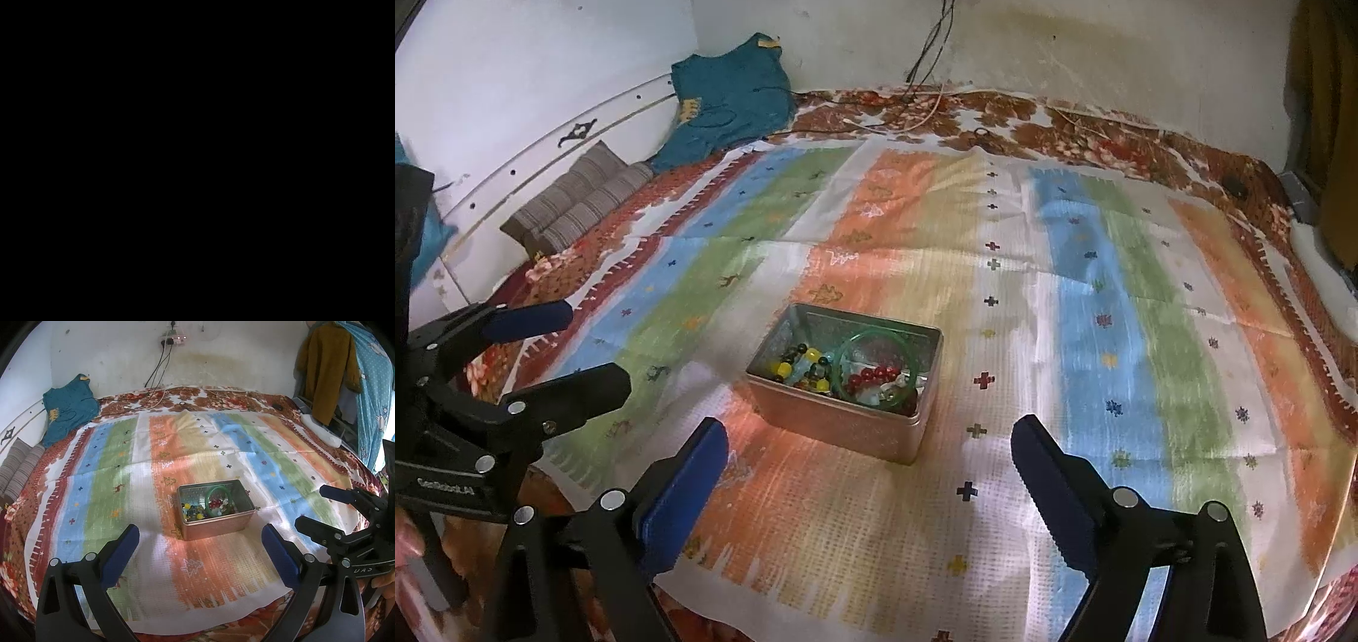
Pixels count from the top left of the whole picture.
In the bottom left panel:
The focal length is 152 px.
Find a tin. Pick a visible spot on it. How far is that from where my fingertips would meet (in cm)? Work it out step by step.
Where the fingertips would meet: pixel (199, 523), depth ≈ 13.1 cm
Tin: pixel (217, 527), depth ≈ 27.5 cm
Ahead = object depth − fingertip depth = 27.5 − 13.1 = 14.4 cm
Right of the fingertips ≈ 3.3 cm
Down from the fingertips ≈ 4.7 cm
Distance = √(ahead² + right² + down²) = √(14.4² + 3.3² + 4.7²) = 15.5 cm
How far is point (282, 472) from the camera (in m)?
0.479
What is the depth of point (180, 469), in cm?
44.2
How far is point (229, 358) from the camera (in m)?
0.829
